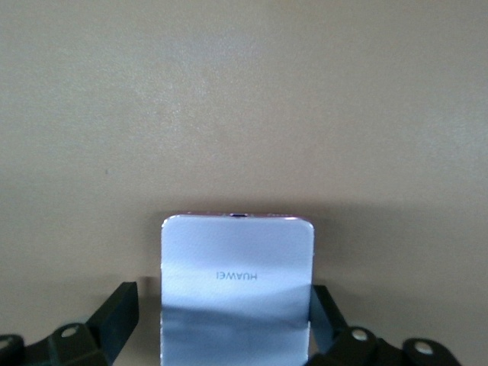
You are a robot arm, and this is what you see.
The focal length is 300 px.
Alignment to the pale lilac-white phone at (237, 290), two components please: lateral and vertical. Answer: The offset is 0.7cm to the right and 1.3cm up.
